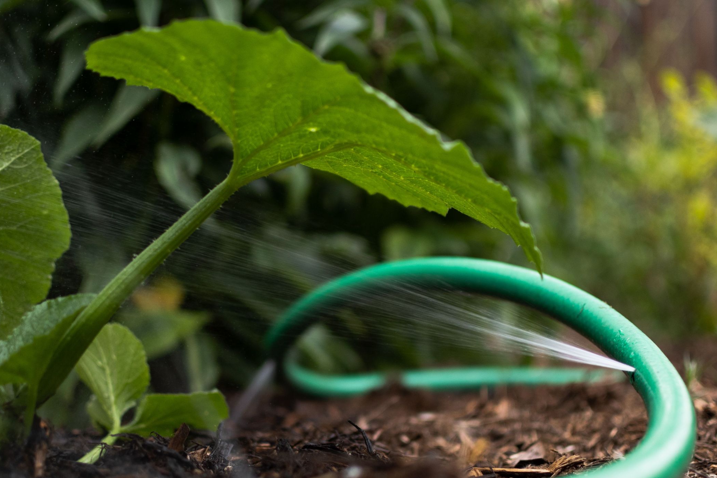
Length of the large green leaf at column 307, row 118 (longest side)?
The true length of the large green leaf at column 307, row 118, not its pixel size, is 171mm.

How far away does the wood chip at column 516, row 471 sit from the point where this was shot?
The wood chip at column 516, row 471 appears at a camera distance of 326mm.

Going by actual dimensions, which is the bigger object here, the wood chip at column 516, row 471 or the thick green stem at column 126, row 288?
By real-world size, the winner out of the wood chip at column 516, row 471 and the thick green stem at column 126, row 288 is the thick green stem.

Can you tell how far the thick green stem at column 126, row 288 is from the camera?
The range from the camera to the thick green stem at column 126, row 288 is 283mm.

